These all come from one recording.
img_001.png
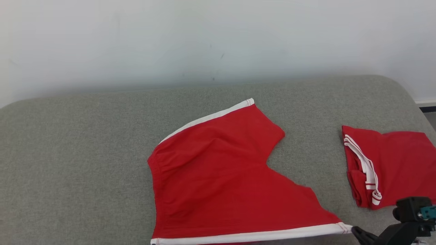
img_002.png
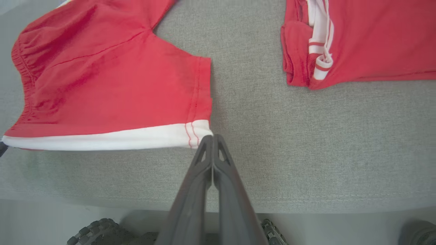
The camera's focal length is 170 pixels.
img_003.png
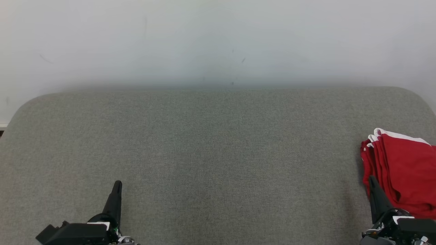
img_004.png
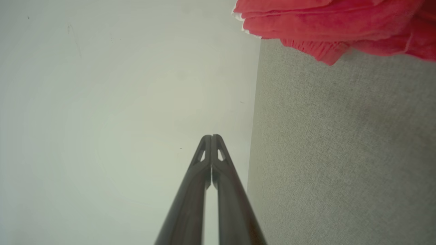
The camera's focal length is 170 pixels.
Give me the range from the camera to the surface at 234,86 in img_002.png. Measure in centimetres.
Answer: 21.3 centimetres
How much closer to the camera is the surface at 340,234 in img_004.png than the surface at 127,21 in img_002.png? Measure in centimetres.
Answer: 8.9 centimetres
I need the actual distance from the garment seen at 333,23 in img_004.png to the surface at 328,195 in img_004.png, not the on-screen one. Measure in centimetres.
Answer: 15.4 centimetres
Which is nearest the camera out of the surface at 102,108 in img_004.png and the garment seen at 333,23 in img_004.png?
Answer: the garment seen at 333,23 in img_004.png
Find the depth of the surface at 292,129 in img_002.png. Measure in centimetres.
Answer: 19.6 centimetres
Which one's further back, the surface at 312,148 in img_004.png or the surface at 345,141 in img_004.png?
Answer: the surface at 312,148 in img_004.png
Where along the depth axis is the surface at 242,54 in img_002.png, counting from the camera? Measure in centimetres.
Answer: 21.5 centimetres
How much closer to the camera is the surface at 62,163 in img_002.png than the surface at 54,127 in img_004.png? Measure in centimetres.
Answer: 30.7 centimetres
